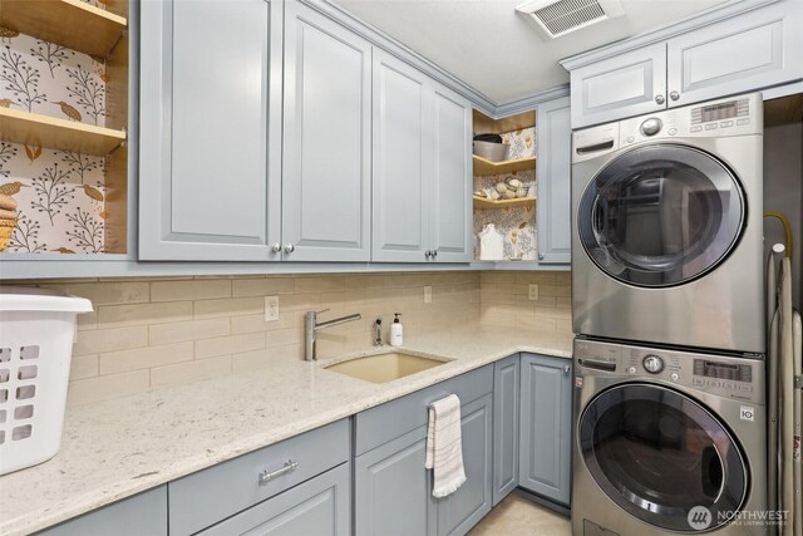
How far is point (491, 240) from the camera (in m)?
2.811
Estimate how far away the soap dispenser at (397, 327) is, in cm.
233.4
